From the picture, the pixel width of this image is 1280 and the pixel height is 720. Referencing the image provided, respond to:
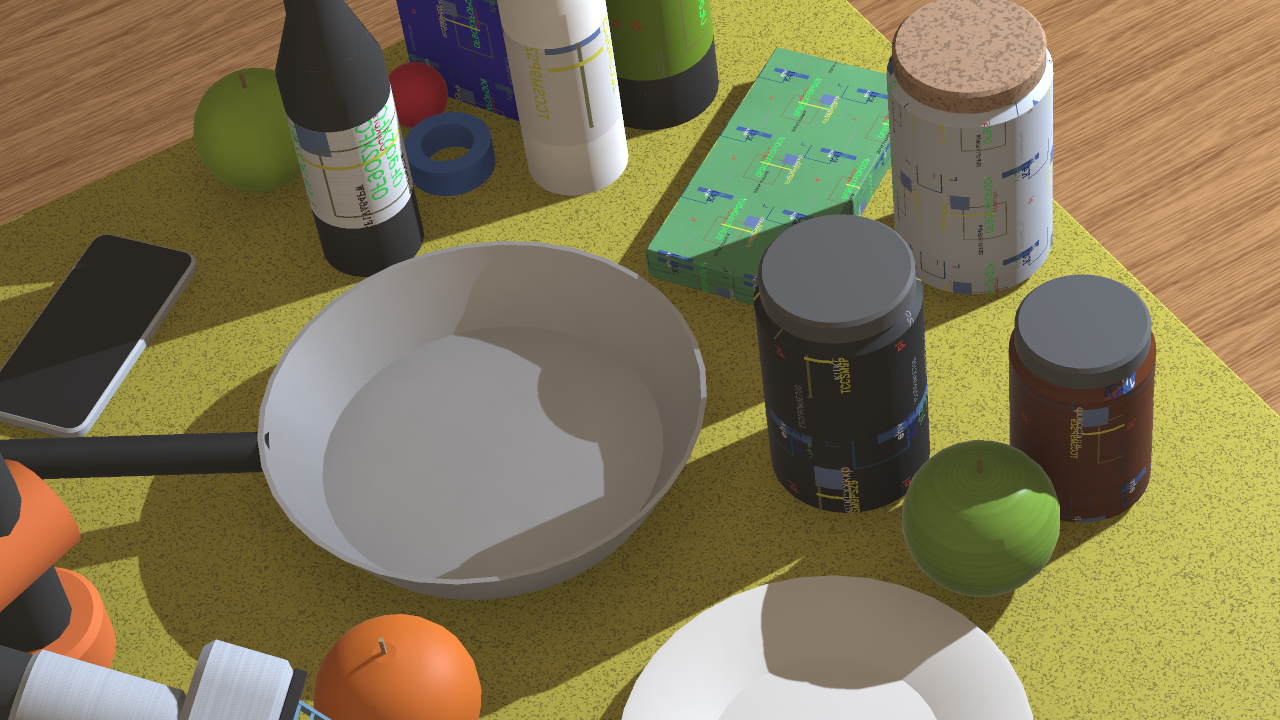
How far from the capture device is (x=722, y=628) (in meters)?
1.410

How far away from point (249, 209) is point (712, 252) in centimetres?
29.1

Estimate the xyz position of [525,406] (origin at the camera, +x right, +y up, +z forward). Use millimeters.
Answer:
(-63, -25, 1536)

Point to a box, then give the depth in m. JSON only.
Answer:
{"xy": [776, 171], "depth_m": 1.611}

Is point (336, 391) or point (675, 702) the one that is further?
point (336, 391)

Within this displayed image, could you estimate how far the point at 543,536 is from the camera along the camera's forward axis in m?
1.473

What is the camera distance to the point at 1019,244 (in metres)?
1.533

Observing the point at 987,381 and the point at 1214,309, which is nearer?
the point at 987,381

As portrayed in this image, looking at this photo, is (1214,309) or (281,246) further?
(1214,309)

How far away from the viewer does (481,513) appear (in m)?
1.488

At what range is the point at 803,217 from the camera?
1.584 meters

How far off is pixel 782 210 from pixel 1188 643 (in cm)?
35.6

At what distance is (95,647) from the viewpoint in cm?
142.7

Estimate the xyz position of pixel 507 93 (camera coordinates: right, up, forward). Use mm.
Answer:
(-79, 160, 1681)

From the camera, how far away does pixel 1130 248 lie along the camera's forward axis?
239.5 centimetres

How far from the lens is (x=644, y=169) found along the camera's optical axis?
65.22 inches

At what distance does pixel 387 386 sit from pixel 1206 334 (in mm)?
978

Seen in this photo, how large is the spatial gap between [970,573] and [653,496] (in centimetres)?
17.7
